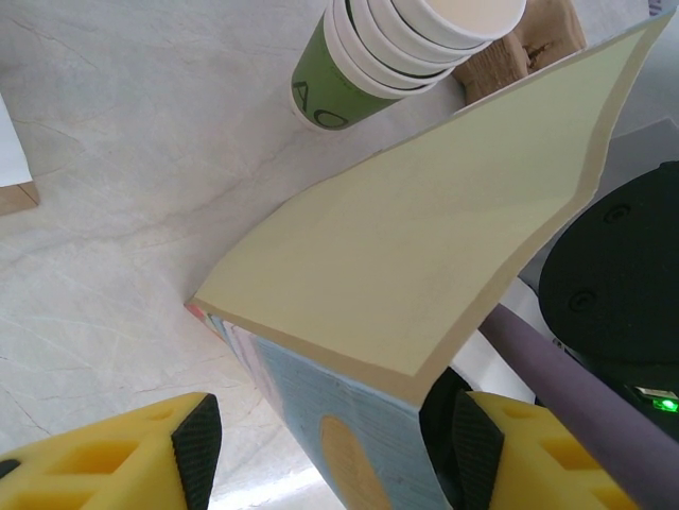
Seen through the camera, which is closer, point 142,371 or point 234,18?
point 142,371

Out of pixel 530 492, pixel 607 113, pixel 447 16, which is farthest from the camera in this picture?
pixel 447 16

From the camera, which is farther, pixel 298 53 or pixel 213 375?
pixel 298 53

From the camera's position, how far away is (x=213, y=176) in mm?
312

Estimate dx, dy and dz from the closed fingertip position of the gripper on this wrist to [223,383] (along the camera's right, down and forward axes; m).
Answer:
(-0.081, 0.057, 0.209)

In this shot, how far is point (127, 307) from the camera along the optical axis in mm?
279

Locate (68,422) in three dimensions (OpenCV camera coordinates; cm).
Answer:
(-16.6, 10.4, 25.8)

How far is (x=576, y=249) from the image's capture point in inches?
4.14

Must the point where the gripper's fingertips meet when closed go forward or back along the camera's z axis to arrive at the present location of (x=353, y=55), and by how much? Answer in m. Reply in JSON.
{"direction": "forward", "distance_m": 0.148}

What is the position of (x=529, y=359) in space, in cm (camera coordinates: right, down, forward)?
(3.3, 1.7, 7.0)

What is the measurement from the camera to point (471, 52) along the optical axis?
0.222 meters

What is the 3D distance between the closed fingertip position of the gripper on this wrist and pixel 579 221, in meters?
0.081

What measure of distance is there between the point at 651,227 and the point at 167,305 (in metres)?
0.276

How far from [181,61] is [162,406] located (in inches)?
11.73

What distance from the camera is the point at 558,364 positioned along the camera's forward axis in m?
0.068

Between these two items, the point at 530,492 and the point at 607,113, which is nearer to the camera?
the point at 530,492

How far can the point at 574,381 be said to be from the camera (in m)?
0.065

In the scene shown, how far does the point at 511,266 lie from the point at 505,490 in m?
0.037

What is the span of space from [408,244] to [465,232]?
0.019 metres

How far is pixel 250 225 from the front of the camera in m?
0.322

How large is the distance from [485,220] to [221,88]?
0.292 meters

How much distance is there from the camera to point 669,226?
8.9 centimetres

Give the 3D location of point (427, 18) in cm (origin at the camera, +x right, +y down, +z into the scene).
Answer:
(4.5, -11.3, 19.7)

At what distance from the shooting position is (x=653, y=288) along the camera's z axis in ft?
0.274

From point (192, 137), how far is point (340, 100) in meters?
0.112

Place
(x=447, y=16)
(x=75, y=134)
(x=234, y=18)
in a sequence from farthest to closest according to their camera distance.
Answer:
(x=234, y=18) → (x=75, y=134) → (x=447, y=16)

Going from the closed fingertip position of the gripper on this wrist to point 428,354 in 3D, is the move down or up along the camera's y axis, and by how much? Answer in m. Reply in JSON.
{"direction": "up", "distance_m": 0.019}
